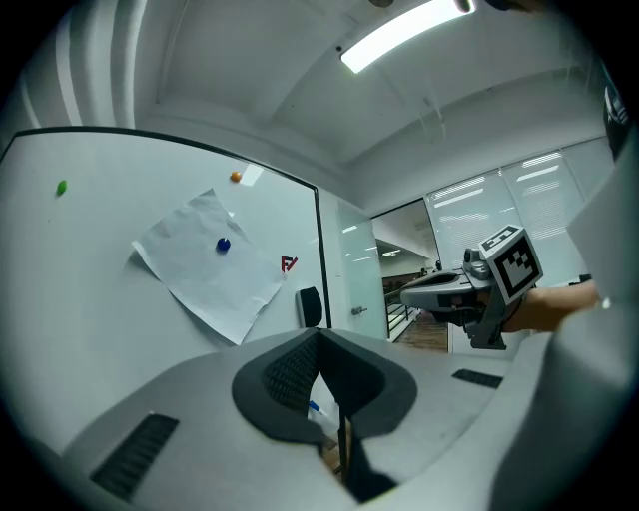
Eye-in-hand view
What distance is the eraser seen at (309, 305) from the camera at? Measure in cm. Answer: 41.7 centimeters
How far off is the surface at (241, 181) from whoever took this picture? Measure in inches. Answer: 14.7 inches
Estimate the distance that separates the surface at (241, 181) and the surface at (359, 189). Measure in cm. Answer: 263.3 centimeters
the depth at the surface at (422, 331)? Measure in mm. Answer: 2837 millimeters
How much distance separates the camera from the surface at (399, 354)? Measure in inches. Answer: 2.6 inches
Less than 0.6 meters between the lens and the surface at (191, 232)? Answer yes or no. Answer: yes
